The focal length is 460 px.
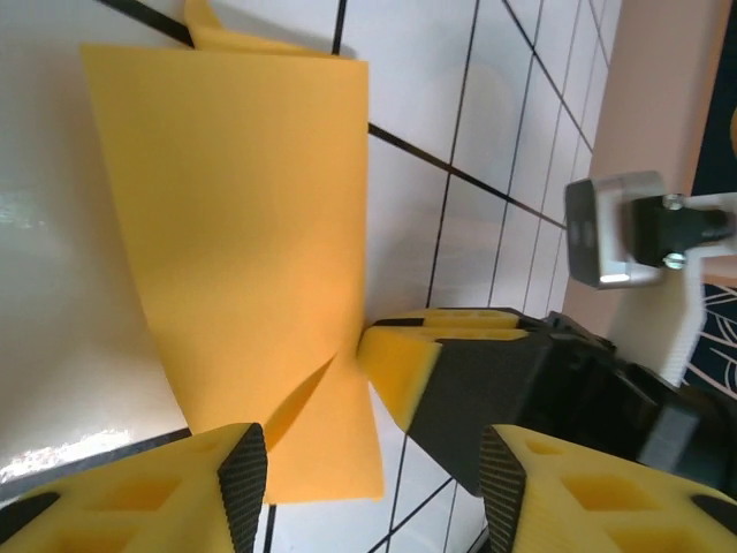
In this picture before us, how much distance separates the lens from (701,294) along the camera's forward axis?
0.148 m

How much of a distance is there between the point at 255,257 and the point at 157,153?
0.125 feet

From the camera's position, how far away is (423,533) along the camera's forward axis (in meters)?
0.294

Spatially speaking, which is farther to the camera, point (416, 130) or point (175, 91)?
point (416, 130)

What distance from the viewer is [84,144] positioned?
0.298 feet

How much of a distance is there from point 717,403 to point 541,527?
0.366ft

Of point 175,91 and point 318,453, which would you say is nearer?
point 175,91

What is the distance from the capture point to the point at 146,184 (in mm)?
101

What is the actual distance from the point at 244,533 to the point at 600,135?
0.645 m

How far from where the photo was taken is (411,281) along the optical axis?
21.8 cm

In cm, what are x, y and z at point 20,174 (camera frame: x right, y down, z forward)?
(-6.4, -1.9, 8.3)

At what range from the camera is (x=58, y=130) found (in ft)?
0.284

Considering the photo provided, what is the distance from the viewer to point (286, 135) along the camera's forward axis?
5.04 inches

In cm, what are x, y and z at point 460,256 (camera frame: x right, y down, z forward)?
(5.4, -1.3, 26.4)

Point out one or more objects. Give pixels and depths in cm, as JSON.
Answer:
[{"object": "sheet", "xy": [230, 207], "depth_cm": 11.9}]

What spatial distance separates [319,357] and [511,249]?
0.230 meters

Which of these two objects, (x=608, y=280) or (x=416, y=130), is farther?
(x=416, y=130)

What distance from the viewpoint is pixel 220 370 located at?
0.127 m
